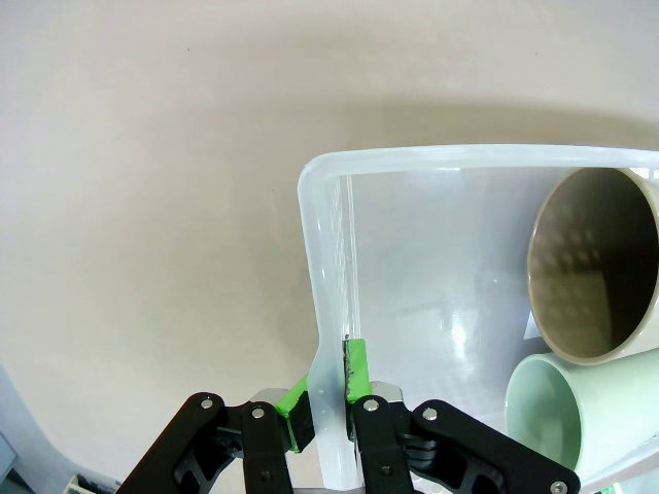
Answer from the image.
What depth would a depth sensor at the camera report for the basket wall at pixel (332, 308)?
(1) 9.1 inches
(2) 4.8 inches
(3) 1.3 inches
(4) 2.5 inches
2
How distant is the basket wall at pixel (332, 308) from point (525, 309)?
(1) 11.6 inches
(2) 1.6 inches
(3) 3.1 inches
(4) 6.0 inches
4
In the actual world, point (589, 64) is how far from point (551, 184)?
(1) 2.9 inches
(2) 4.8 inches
1
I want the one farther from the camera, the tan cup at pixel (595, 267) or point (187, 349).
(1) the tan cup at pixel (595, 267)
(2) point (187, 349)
2
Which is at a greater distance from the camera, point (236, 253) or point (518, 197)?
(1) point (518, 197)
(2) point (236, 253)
2
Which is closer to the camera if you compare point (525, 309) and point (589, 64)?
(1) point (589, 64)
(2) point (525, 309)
1
